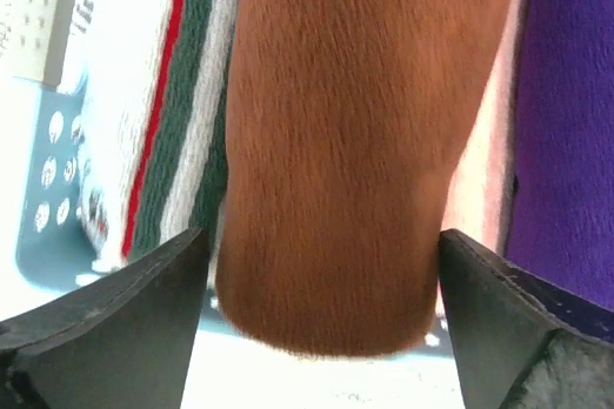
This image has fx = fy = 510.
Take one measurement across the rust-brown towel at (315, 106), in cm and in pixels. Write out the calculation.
Actual span ≈ 6.4 cm
Endpoints: (228, 93), (470, 129)
Apparent span = √((470 − 228)² + (129 − 93)²) = 245 px
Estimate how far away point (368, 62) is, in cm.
11.9
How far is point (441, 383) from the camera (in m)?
0.265
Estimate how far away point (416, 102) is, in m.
0.122
